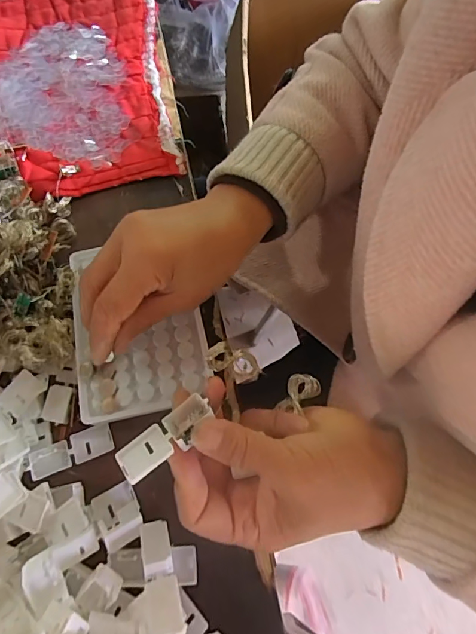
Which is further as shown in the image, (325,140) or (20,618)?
(325,140)

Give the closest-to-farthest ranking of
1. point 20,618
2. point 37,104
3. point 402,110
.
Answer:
point 402,110 < point 20,618 < point 37,104

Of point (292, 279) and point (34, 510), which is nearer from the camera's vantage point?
point (34, 510)

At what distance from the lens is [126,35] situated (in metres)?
0.404

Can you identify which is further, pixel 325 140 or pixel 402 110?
pixel 325 140

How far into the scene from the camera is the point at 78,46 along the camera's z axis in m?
0.393

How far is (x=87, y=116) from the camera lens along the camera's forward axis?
1.232ft

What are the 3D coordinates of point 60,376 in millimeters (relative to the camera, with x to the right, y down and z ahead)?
(-136, 42, 315)

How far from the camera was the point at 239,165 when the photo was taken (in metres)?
0.274

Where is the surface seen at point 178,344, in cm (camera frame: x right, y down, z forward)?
(-4.5, 1.7, 30.7)

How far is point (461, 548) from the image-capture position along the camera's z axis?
0.259 meters

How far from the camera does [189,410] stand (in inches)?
9.78

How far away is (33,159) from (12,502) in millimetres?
283

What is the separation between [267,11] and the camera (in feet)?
2.456

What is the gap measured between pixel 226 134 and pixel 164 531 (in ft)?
2.608

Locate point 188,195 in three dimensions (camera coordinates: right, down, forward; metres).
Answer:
(-0.046, -0.113, 0.361)

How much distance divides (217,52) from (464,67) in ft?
3.777

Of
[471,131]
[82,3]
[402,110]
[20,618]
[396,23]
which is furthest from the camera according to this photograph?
[82,3]

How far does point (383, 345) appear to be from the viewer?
0.257 metres

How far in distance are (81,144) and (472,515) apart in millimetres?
399

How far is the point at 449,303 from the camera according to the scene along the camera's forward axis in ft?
0.736

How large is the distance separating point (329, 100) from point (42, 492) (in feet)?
1.118
